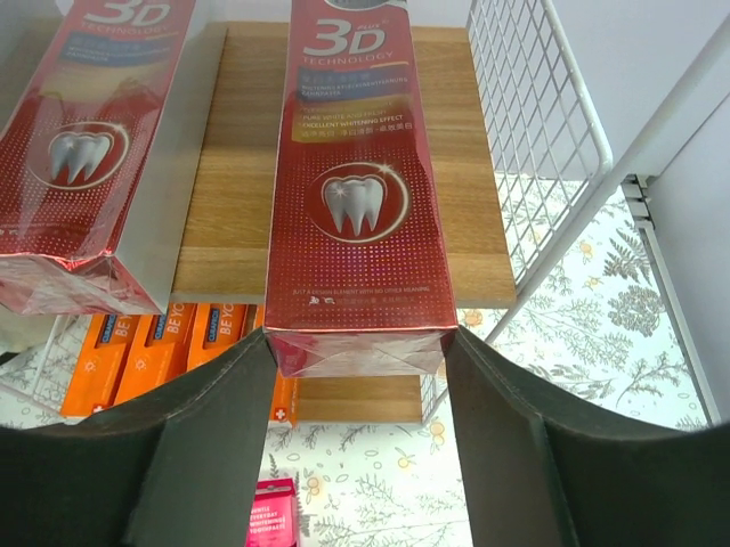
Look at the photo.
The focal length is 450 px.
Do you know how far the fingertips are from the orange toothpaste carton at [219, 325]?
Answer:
27.4 centimeters
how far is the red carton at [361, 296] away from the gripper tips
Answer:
2.2 centimeters
